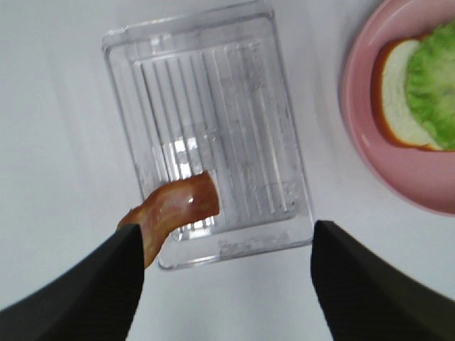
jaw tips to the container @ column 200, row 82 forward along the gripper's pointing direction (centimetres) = 22
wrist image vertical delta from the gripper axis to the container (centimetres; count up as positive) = 2
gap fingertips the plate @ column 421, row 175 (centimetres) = 26
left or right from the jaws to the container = left
